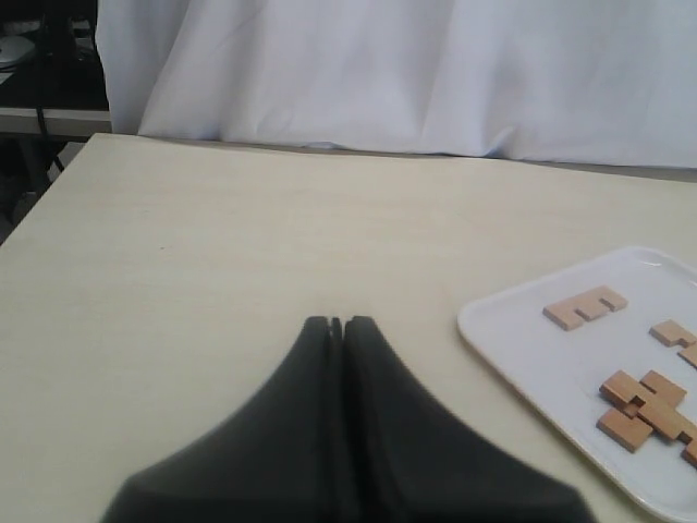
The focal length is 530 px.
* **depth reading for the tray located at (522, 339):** 16 inches
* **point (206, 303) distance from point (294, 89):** 12 inches
